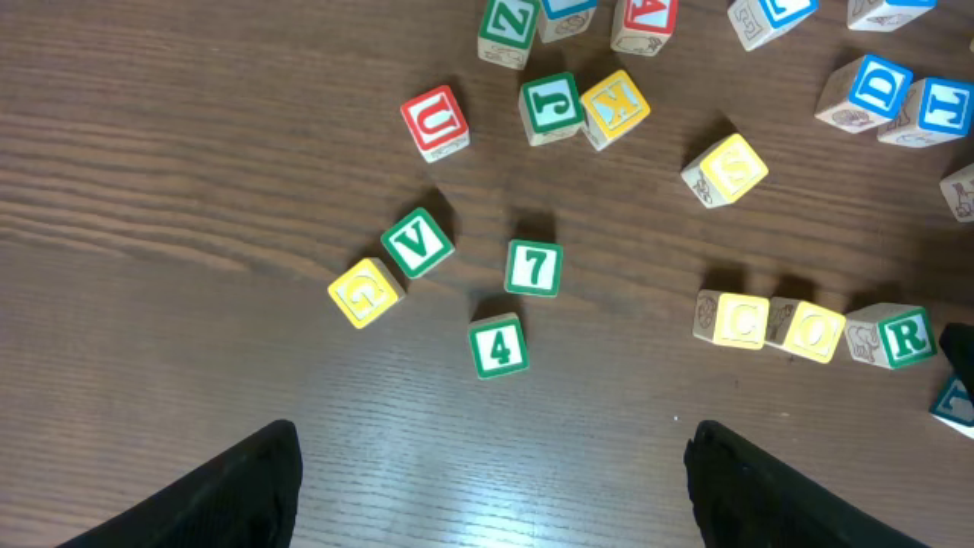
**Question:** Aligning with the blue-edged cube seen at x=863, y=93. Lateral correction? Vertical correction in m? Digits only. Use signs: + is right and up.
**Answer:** [+0.214, +0.042]

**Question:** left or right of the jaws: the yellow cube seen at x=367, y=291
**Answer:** left

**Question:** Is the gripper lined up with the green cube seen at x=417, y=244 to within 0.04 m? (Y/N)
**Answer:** N.

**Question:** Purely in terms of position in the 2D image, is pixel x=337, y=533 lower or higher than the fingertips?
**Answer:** Lower.

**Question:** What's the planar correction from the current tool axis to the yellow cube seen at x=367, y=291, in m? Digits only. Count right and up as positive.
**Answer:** [-0.069, -0.060]

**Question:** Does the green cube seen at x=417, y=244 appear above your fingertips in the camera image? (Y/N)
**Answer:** Y.

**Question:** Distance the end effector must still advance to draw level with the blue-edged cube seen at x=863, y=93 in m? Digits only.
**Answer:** 0.228

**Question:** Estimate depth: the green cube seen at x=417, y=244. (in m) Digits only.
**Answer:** 0.280

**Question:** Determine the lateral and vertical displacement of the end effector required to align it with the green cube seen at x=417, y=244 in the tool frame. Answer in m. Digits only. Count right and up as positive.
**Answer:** [-0.041, -0.035]

